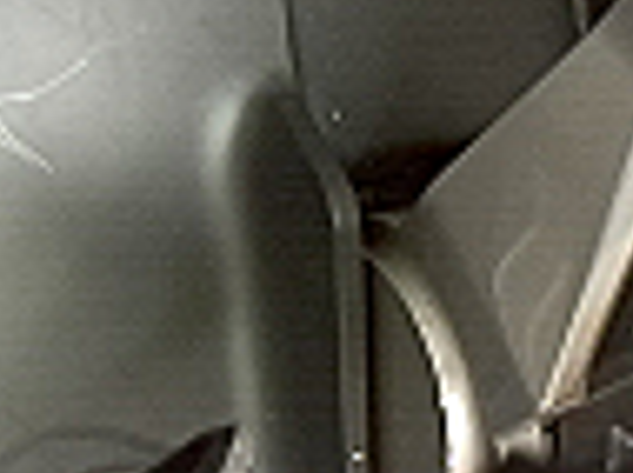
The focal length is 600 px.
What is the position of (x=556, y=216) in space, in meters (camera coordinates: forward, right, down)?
(0.158, 0.063, -0.005)

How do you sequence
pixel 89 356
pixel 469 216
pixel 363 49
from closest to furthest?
pixel 469 216, pixel 89 356, pixel 363 49

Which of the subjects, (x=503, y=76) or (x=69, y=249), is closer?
(x=69, y=249)

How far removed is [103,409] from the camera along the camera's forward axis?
0.727 feet

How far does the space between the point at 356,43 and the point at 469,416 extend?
0.174 m

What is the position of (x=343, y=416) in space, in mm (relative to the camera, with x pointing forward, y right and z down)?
(224, 10, 67)

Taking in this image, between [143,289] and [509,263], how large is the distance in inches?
5.11

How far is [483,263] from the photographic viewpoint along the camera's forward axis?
7.06 inches

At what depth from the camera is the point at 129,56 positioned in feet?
0.689

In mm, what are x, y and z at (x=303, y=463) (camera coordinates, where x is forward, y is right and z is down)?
(247, -6, 93)

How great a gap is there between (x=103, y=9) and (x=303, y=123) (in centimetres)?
8.0

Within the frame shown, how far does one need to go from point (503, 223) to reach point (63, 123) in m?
0.149

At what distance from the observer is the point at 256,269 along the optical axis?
23.1 centimetres

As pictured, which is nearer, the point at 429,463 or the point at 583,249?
the point at 583,249

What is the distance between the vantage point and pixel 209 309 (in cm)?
23.2

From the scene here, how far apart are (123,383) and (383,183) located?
13.8cm

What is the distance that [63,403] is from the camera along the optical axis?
216 millimetres

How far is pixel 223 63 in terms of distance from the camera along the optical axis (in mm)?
223

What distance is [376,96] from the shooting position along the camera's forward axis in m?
0.282

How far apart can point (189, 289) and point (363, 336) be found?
6.8cm

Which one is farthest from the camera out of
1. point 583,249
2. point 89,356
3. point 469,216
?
point 89,356

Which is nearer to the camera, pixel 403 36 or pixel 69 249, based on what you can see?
pixel 69 249

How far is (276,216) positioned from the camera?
0.725 feet
